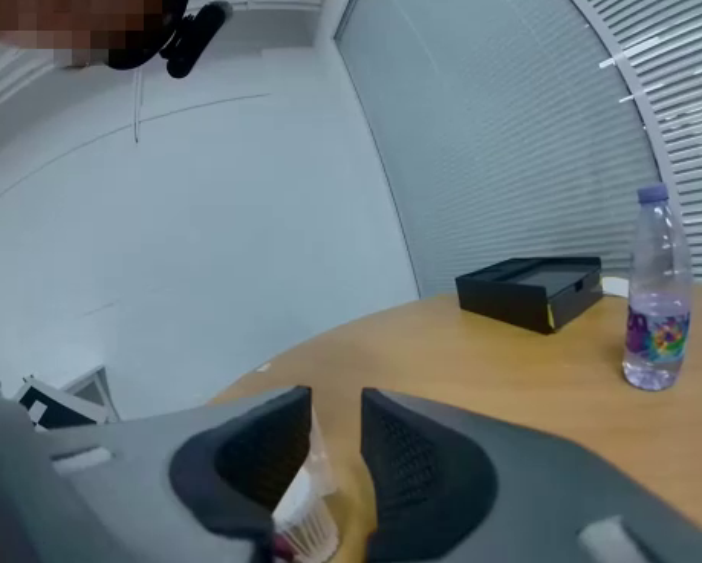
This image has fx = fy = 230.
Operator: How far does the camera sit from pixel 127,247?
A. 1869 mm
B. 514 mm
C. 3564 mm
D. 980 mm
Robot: D. 980 mm
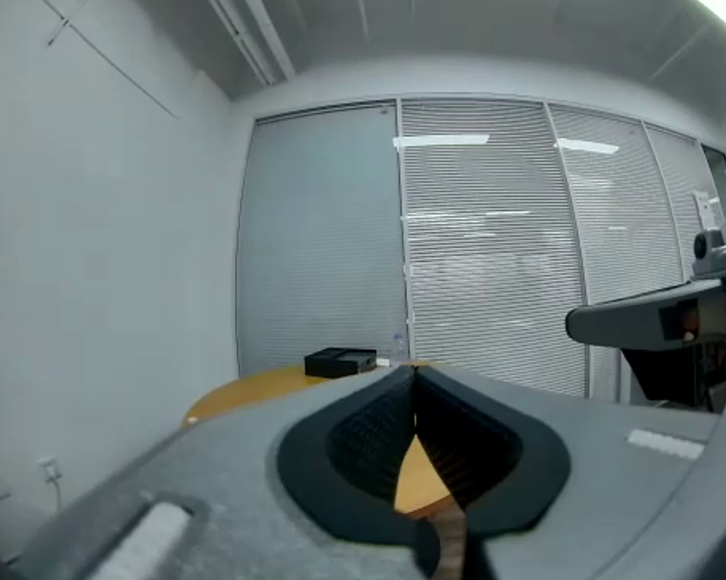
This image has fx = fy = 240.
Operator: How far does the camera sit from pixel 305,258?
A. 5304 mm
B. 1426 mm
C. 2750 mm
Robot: B. 1426 mm
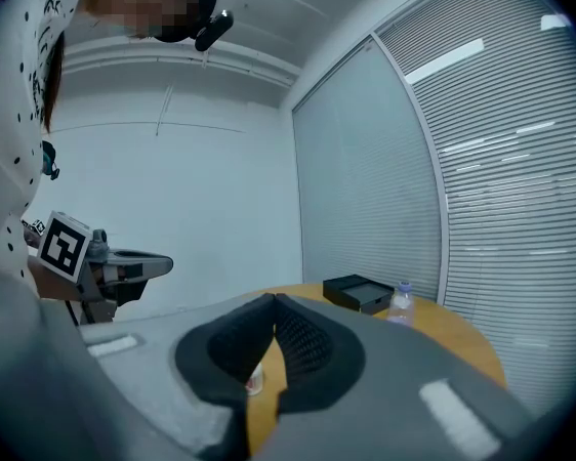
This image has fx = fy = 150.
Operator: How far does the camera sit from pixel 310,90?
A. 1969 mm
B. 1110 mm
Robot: B. 1110 mm
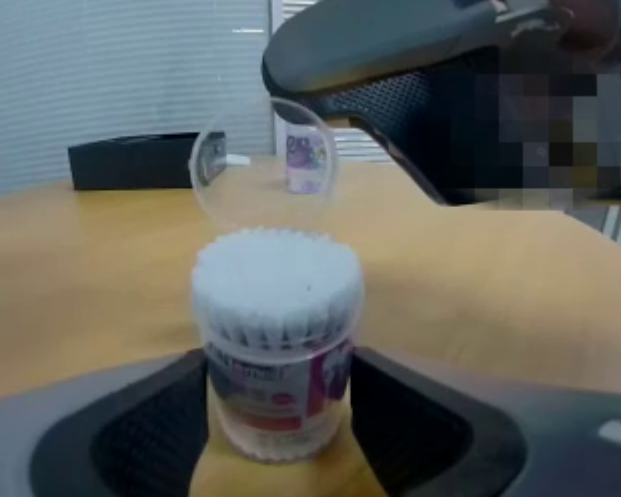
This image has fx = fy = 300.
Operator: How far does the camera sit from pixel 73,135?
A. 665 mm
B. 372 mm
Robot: A. 665 mm
